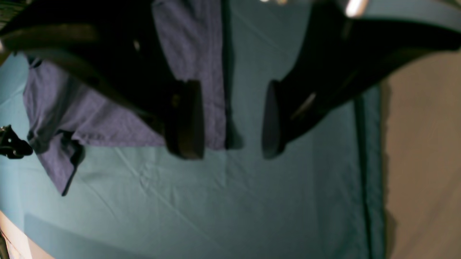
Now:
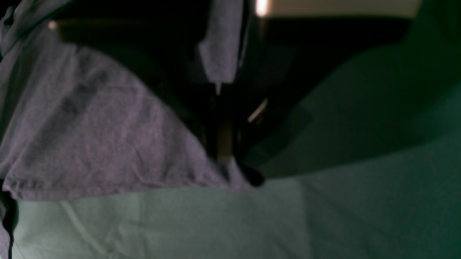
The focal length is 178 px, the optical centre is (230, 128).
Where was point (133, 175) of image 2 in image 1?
[152, 138]
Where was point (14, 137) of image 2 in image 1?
[81, 107]
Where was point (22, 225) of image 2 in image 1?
[89, 160]
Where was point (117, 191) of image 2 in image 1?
[144, 145]
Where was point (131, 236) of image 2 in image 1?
[151, 167]
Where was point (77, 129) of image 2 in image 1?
[123, 109]
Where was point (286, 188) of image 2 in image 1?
[218, 153]
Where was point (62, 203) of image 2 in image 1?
[115, 148]
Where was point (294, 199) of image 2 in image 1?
[220, 158]
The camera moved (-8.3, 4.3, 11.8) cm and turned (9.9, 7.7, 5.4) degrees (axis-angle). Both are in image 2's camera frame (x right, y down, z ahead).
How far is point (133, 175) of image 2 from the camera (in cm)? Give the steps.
Same point in image 1: (152, 138)
Lens distortion: too large to triangulate
Depth ≈ 17.2 cm
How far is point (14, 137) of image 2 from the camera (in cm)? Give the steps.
Same point in image 1: (81, 107)
Lens distortion: too large to triangulate
Depth ≈ 25.1 cm
